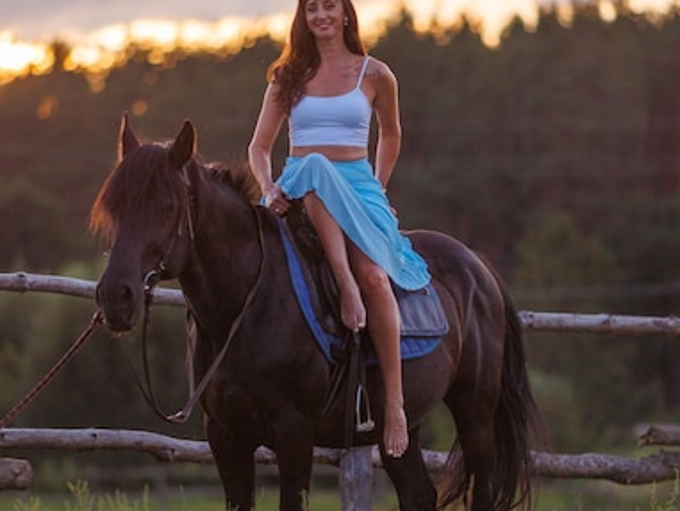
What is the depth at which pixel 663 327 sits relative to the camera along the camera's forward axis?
66.1 ft

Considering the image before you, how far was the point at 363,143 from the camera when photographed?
14104 mm

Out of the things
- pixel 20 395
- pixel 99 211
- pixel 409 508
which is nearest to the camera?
pixel 99 211

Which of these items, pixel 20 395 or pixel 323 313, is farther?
pixel 20 395

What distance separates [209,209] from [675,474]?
6.95 meters

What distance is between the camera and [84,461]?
72.1 meters

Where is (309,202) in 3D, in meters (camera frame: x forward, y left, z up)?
(13.52, 0.12, 0.21)

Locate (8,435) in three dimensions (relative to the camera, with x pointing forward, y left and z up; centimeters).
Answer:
(1594, 153, -82)

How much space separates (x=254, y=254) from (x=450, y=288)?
2303 mm

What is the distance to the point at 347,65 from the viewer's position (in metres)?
14.1

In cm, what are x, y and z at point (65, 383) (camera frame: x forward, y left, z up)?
(6028, 478, -222)

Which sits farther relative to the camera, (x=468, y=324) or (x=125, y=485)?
(x=125, y=485)

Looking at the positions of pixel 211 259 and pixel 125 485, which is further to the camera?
pixel 125 485

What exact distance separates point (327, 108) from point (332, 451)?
429 centimetres

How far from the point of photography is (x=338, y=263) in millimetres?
13469

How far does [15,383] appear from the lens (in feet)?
215

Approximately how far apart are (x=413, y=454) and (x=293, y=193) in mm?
2132

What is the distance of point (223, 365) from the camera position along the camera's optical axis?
513 inches

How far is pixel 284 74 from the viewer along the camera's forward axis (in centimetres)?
1403

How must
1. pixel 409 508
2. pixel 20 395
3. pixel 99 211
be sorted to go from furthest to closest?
1. pixel 20 395
2. pixel 409 508
3. pixel 99 211

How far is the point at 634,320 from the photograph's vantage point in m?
20.0

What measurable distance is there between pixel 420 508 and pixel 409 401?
850mm

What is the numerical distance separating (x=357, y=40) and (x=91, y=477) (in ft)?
174
